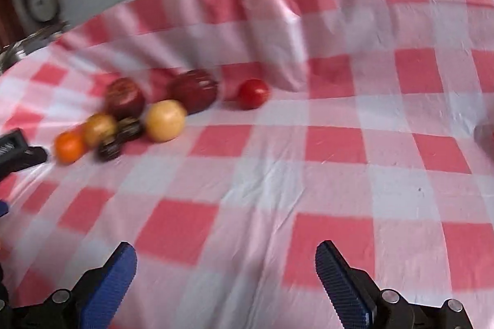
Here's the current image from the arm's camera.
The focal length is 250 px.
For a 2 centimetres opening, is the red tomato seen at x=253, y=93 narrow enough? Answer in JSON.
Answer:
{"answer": false}
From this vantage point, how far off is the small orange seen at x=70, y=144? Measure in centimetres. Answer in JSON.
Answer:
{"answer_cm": 28.4}
